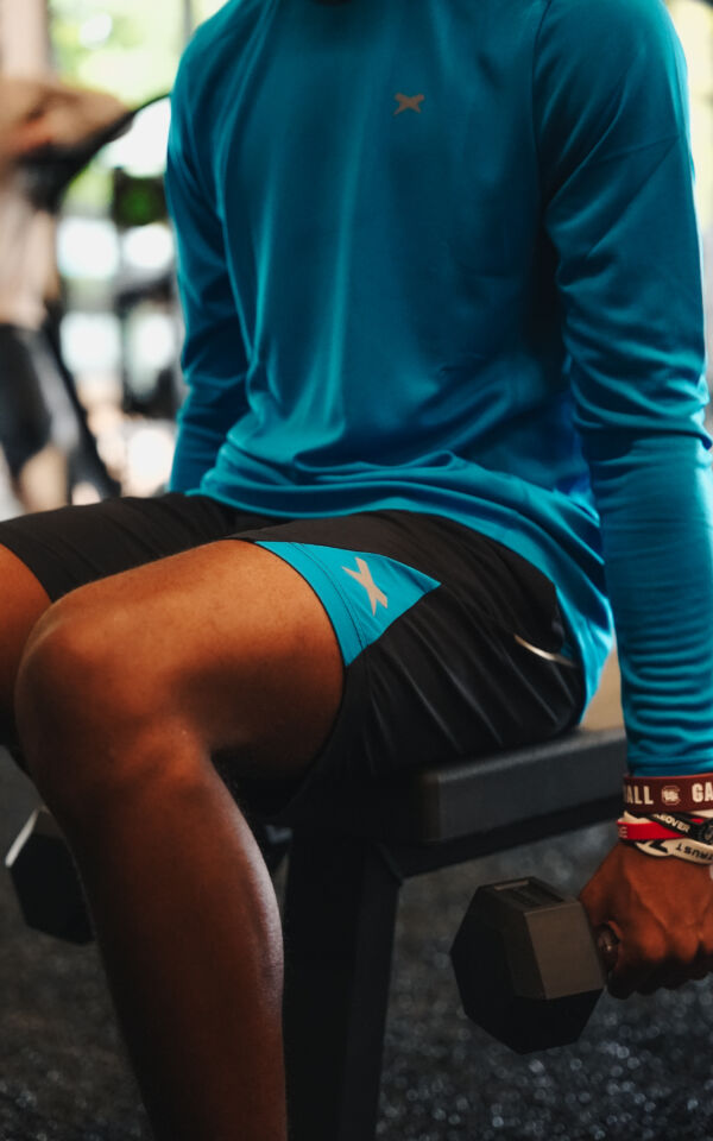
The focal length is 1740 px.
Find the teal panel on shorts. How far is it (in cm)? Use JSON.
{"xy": [357, 590], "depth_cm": 141.1}
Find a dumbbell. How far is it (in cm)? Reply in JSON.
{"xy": [530, 964], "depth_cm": 136.5}
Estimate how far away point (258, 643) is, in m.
1.335
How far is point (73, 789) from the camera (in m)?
1.263
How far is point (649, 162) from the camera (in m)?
1.495
